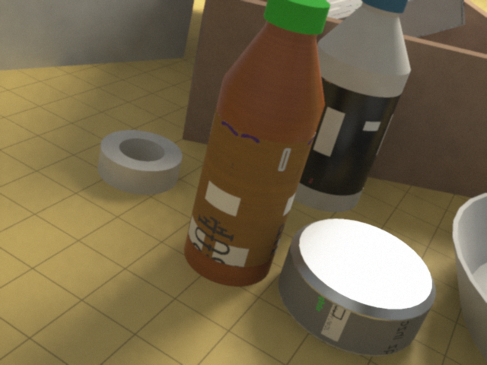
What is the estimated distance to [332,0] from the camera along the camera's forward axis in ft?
2.114

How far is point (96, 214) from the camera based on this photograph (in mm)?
364

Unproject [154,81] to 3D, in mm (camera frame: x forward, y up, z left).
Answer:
(565, 98, 86)

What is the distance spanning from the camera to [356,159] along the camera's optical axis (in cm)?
41.2

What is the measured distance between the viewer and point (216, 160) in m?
0.306

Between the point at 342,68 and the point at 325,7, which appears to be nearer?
the point at 325,7

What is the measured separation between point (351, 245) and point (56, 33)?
34.3 centimetres

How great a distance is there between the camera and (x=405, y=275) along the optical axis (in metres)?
0.325

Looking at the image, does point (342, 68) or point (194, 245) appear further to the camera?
point (342, 68)

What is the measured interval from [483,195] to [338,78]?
0.136 m

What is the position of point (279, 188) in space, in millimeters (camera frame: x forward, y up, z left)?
(306, -3, -19)

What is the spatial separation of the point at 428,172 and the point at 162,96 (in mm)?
247

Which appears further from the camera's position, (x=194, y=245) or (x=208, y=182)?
(x=194, y=245)

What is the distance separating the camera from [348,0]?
616 mm

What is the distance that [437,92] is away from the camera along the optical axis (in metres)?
0.459

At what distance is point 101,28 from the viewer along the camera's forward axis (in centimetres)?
55.2

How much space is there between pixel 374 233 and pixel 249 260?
83 millimetres
